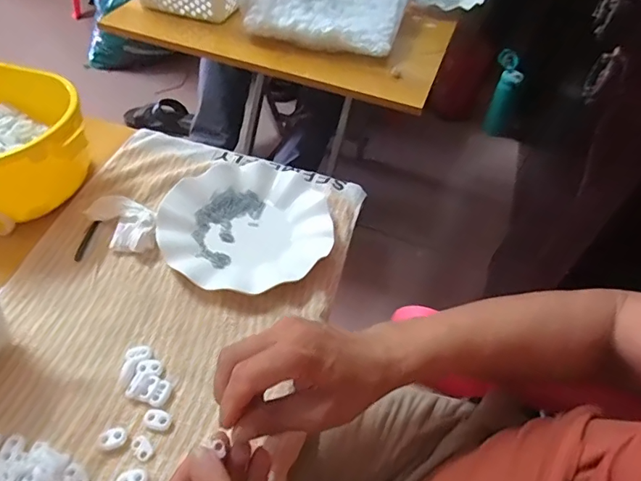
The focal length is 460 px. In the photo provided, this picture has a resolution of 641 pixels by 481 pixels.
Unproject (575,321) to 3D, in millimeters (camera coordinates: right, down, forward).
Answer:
(211, 67, 390)

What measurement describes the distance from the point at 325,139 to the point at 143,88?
71.3cm

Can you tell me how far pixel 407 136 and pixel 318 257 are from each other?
1077mm

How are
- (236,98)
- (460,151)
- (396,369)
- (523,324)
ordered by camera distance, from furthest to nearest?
(460,151), (236,98), (523,324), (396,369)

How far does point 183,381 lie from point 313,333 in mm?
152

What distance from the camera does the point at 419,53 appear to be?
0.93 metres

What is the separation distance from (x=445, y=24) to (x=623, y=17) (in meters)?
0.41

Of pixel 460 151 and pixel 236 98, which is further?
pixel 460 151

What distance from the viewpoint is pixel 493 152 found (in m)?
1.46

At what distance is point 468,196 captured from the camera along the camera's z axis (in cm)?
152.3

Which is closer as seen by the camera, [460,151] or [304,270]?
[304,270]

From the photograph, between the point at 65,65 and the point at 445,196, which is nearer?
the point at 445,196

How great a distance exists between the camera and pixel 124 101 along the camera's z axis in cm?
166.2

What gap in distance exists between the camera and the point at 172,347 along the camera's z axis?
419 mm

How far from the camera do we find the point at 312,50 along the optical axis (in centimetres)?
81.2

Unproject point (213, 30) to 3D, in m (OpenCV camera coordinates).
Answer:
(-0.195, -0.381, 0.838)

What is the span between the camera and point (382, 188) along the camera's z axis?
61.83 inches

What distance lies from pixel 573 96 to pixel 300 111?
837 millimetres

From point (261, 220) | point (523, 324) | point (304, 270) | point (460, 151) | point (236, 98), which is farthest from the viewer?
point (460, 151)

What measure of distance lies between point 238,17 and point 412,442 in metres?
0.73

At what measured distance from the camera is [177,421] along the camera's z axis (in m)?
0.38

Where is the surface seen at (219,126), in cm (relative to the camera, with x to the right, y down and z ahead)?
(-27.1, -30.5, 123.3)

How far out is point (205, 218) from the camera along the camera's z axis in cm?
51.8
